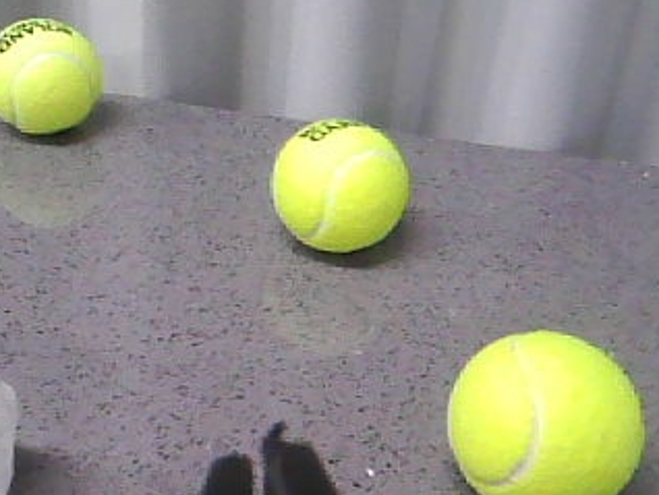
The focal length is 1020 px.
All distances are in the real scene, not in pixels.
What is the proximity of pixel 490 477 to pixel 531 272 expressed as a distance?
7.20 inches

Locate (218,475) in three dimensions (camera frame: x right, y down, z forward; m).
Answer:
(-0.011, 0.023, 0.103)

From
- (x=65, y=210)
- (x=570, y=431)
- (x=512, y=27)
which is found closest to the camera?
(x=570, y=431)

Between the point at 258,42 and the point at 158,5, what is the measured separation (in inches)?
2.76

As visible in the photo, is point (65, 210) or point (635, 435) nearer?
point (635, 435)

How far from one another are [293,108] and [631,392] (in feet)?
1.151

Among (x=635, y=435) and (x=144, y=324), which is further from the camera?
(x=144, y=324)

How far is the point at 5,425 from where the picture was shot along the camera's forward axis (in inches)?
13.05

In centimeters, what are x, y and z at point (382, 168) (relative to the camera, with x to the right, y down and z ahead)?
(2.5, -3.8, 48.9)

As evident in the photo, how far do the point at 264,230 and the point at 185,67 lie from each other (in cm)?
17.7

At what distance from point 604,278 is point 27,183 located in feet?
1.010

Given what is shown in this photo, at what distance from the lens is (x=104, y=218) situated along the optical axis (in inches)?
20.76

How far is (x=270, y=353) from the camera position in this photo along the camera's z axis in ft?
1.464

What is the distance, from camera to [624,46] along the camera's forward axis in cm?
63.9

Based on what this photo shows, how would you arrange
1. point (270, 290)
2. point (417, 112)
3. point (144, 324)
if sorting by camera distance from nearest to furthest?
point (144, 324) → point (270, 290) → point (417, 112)

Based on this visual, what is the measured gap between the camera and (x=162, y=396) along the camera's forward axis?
1.358 ft

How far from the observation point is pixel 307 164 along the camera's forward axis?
1.591 ft

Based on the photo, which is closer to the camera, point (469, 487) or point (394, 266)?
point (469, 487)

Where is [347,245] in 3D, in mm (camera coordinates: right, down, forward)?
(8, -1, 499)

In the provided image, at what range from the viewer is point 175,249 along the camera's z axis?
50.9 cm

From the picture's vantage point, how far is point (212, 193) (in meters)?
0.559

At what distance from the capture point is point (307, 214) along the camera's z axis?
1.599 ft

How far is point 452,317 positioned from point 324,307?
0.198 ft
